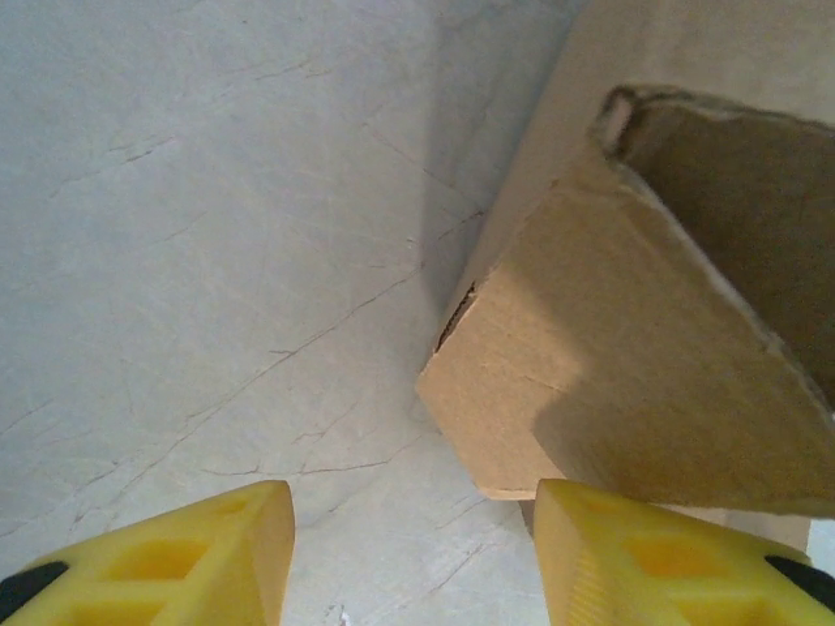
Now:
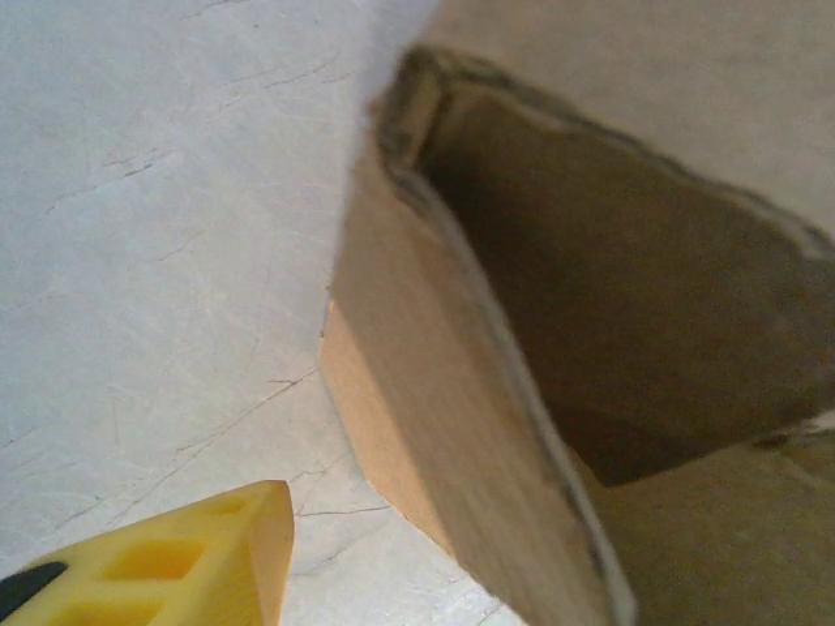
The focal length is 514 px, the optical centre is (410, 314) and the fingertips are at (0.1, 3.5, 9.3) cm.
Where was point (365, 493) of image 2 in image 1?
[361, 451]
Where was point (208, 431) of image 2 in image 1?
[215, 398]
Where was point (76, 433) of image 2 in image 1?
[91, 403]
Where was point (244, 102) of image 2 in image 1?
[236, 93]
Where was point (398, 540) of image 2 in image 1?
[391, 493]
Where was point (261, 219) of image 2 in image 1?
[257, 203]
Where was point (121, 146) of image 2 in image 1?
[122, 133]
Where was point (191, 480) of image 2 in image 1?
[202, 444]
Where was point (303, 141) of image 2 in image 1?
[292, 131]
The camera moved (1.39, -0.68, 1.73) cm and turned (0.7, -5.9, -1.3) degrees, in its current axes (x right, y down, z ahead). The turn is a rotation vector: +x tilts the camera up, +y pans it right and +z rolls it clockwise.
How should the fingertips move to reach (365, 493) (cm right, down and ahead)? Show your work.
Same point in image 1: (361, 451)
Lens distortion: small
With the camera's turn undone = (361, 451) rotated by (-0.7, 5.9, 1.3) degrees = (411, 457)
Parallax in x = 411 - 365 = 46 px
Pixels from centre = 411 - 410 = 1 px
Depth = (focal length × move right - pixels from centre × move ahead) / parallax = (514 × 1.39 - 1 × 1.73) / 46 = (714.46 - 1.73) / 46 = 712.73 / 46 = 15.5 cm
Right of the camera = (x - centre x) × depth / focal length = (365 - 410) × 15.5 / 514 = -1.4 cm
Down from the camera = (y - centre y) × depth / focal length = (493 - 314) × 15.5 / 514 = 5.4 cm
Offset = (right, down, depth) - fingertips = (-1.4, 5.4, 15.5) - (0.1, 3.5, 9.3) = (-1.5, 1.9, 6.2) cm
Would closing now pinch that exact spot? no
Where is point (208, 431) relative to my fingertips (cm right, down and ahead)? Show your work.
Same point in image 1: (215, 398)
Lens distortion: small
With the camera's turn undone = (215, 398) rotated by (-0.7, 5.9, 1.3) degrees = (271, 398)
Parallax in x = 271 - 208 = 63 px
Pixels from centre = 271 - 410 = -139 px
Depth = (focal length × move right - pixels from centre × move ahead) / parallax = (514 × 1.39 - (-139) × 1.73) / 63 = (714.46 - (-240.47)) / 63 = 954.93 / 63 = 15.2 cm
Right of the camera = (x - centre x) × depth / focal length = (208 - 410) × 15.2 / 514 = -6.0 cm
Down from the camera = (y - centre y) × depth / focal length = (431 - 314) × 15.2 / 514 = 3.5 cm
Offset = (right, down, depth) - fingertips = (-6.0, 3.5, 15.2) - (0.1, 3.5, 9.3) = (-6.1, 0.0, 5.9) cm
Would closing now pinch that exact spot? no
